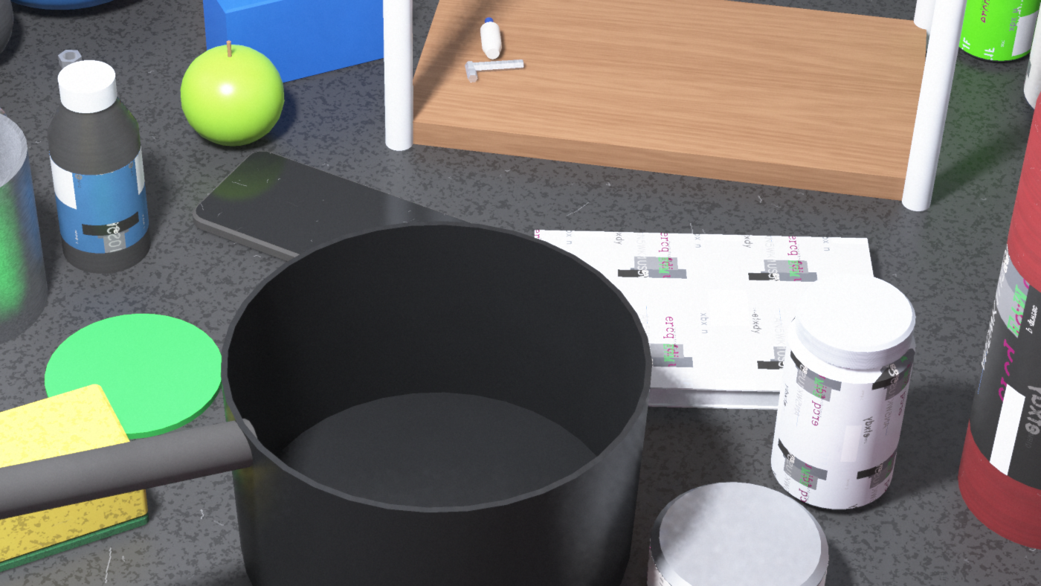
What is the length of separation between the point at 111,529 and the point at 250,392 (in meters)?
0.10

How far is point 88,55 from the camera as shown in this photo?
1440 mm

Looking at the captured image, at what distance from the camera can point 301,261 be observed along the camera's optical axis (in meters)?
1.12

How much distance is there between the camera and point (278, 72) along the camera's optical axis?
1362 mm

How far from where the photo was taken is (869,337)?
1087 millimetres

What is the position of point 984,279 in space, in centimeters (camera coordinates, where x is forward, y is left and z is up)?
(129.6, -26.2, 0.8)

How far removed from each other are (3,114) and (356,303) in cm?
25.1

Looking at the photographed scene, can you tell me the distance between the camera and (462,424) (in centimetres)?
119.1

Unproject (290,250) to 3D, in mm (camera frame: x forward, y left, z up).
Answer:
(1288, 129, 24)

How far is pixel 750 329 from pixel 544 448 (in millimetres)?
140

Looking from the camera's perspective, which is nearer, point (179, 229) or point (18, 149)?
point (18, 149)

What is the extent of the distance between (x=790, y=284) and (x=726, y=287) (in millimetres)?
36

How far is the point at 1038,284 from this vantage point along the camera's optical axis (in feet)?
3.44

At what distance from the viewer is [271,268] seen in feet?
4.23

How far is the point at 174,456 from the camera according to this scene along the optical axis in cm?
100.7

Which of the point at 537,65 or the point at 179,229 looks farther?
the point at 537,65

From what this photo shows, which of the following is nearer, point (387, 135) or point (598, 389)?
point (598, 389)
